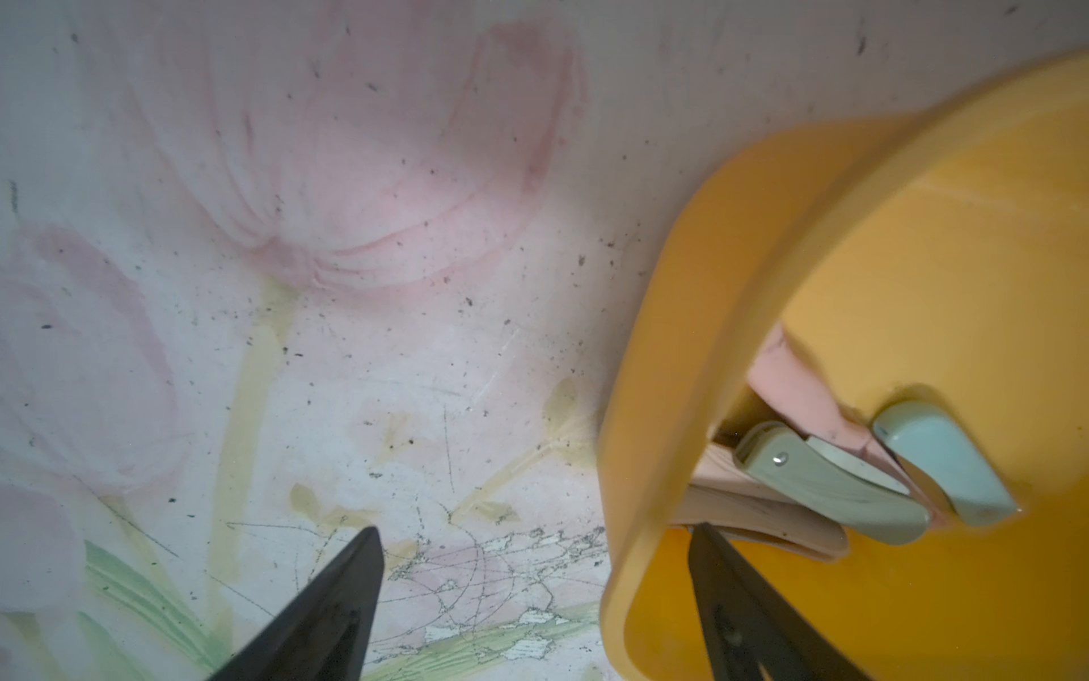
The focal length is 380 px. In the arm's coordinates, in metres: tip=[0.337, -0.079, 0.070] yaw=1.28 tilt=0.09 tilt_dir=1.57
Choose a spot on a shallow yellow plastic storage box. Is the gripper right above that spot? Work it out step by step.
Shallow yellow plastic storage box: pixel (902, 232)
Where the gripper would land: (527, 410)
Gap right in the image ≈ 0.119 m
Gap up in the image ≈ 0.062 m
Image right, in the arm's axes = (cos(yaw), sin(yaw)) = (cos(1.28), sin(1.28)) = (0.287, 0.958)
Image up, in the arm's axes = (-sin(yaw), cos(yaw)) = (-0.958, 0.287)
Move = gap right × image right + gap up × image up = 0.119 × (0.287, 0.958) + 0.062 × (-0.958, 0.287) = (-0.025, 0.132) m
New position = tip + move = (0.337, -0.079) + (-0.025, 0.132) = (0.312, 0.053) m
Length of the move = √((-0.025)² + 0.132²) = 0.134 m
Lined up (within 0.02 m)? 0.134 ≥ 0.02, so no
